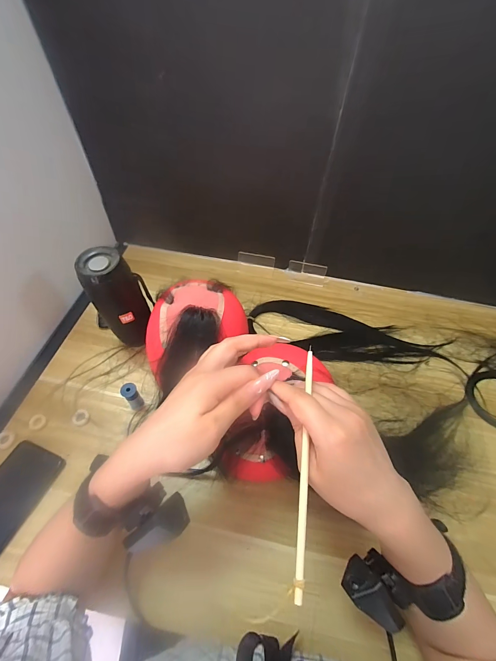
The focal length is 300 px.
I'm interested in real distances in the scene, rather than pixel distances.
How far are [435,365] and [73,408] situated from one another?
24.20 inches

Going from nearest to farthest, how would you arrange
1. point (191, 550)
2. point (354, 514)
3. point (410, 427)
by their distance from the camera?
1. point (354, 514)
2. point (191, 550)
3. point (410, 427)

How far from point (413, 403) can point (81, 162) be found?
28.06 inches

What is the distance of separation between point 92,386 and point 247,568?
13.51 inches

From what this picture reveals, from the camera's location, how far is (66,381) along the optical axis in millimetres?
489

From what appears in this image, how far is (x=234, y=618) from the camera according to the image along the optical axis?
0.33m

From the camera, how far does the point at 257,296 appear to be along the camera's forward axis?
61.2cm

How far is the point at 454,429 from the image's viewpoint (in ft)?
1.50

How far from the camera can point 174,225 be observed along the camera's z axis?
2.116 feet

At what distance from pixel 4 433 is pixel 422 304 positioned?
2.553 ft

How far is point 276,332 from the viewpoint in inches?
22.14

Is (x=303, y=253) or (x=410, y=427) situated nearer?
(x=410, y=427)

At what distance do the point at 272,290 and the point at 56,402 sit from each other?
1.416 feet

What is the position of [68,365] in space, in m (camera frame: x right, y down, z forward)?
(-0.305, 0.060, 0.506)

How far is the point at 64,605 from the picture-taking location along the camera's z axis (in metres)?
0.27

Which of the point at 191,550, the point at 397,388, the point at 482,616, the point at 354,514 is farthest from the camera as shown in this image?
the point at 397,388

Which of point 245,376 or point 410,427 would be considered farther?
point 410,427

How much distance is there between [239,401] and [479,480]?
0.40 meters

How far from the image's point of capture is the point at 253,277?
642 mm

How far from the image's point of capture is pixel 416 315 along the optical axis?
0.61m

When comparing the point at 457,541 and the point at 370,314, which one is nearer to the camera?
the point at 457,541

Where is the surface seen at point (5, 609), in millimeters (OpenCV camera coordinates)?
(-206, 236, 252)

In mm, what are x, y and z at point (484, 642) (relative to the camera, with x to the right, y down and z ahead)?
(209, 276, 262)
